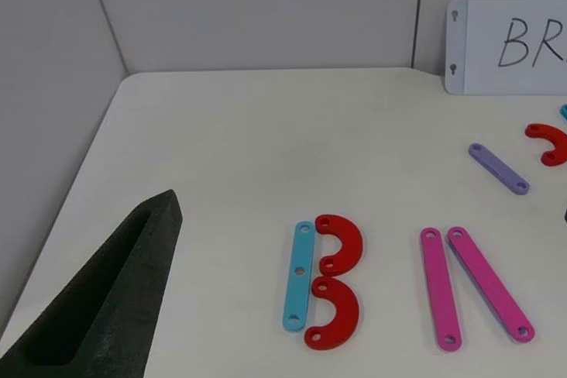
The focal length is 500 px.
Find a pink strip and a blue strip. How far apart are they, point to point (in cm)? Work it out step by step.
Pink strip: pixel (505, 308), depth ~ 42.3 cm
Blue strip: pixel (302, 252), depth ~ 46.7 cm
Difference across the image ~ 18.1 cm
Depth difference = 46.7 - 42.3 = 4.4 cm
Total distance = sqrt(difference across the image**2 + depth difference**2) = sqrt(18.1**2 + 4.4**2) = 18.6 cm
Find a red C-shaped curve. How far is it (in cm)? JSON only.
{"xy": [540, 130], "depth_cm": 58.7}
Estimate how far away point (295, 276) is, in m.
0.45
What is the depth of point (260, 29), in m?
0.66
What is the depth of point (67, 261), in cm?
48.3
